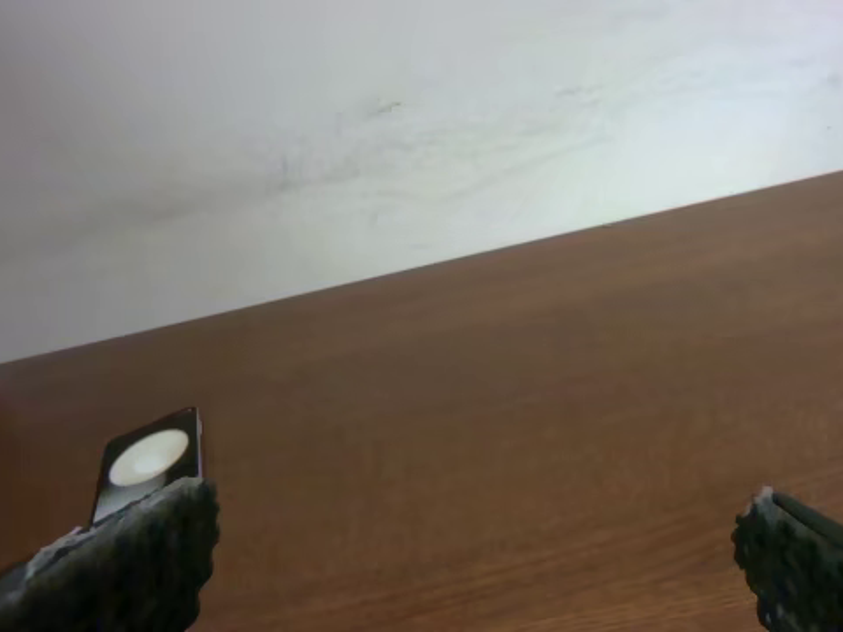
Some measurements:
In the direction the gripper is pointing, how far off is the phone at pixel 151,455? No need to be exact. Approx. 26cm
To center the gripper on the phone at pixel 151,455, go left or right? Left
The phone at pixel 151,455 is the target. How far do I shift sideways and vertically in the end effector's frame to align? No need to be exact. 25cm to the left, then 21cm down
